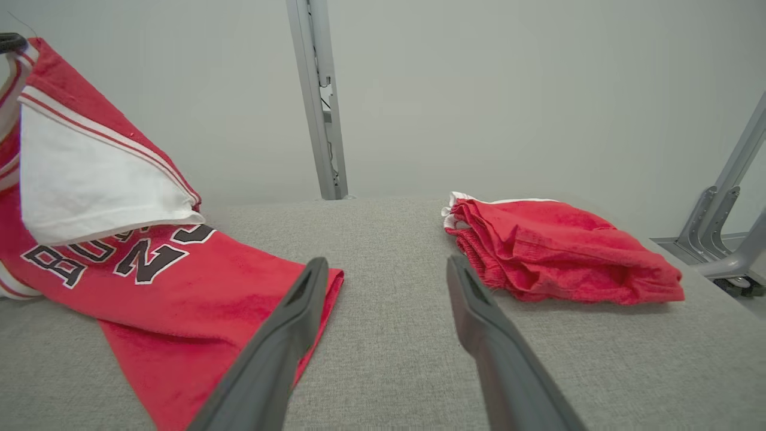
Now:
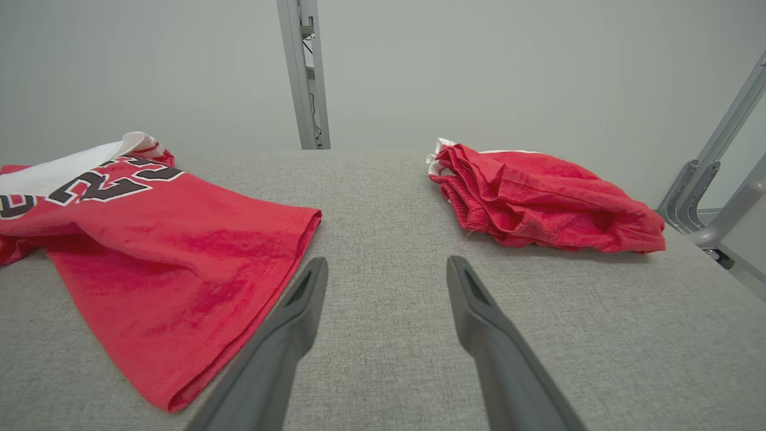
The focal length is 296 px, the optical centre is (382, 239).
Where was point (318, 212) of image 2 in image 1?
[341, 272]
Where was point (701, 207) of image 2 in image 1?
[725, 232]
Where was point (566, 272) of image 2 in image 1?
[586, 326]
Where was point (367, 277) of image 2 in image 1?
[390, 338]
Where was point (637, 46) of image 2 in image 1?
[641, 81]
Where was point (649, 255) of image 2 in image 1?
[668, 303]
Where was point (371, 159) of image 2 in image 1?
[388, 210]
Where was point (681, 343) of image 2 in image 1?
[707, 400]
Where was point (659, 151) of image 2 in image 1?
[675, 178]
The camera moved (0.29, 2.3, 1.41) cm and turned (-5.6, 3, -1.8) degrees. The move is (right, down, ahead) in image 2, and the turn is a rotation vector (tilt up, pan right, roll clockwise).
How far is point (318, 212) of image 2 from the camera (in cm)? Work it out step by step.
Same point in image 1: (341, 272)
Lens distortion: small
With the camera's turn undone = (341, 272) rotated by (5.6, -3, 1.8) degrees = (325, 242)
Shift in y = 242 − 212 = 30 px
Pixels from centre = 242 − 239 = 3 px
Depth = (focal length × move down − pixels from centre × move ahead) / shift = (296 × 2.3 − 3 × 1.41) / 30 = (680.8 − 4.23) / 30 = 676.57 / 30 = 22.6 cm
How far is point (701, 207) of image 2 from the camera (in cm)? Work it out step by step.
Same point in image 1: (725, 232)
Lens distortion: too large to triangulate
Depth by eye ≈ 83.4 cm
